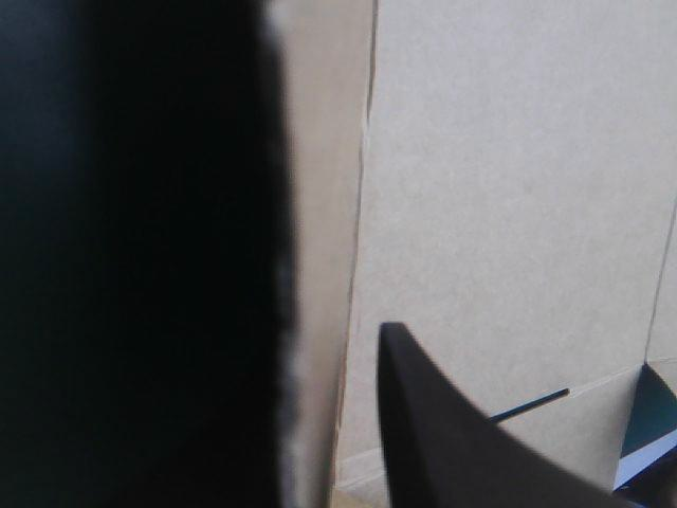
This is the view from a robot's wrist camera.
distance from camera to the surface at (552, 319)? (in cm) 21.2 cm
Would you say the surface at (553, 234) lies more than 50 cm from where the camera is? Nope
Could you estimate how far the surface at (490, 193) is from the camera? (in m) 0.174 m
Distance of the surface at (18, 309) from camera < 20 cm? Yep
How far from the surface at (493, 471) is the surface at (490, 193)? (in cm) 12.2 cm
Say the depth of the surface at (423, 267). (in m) 0.165 m
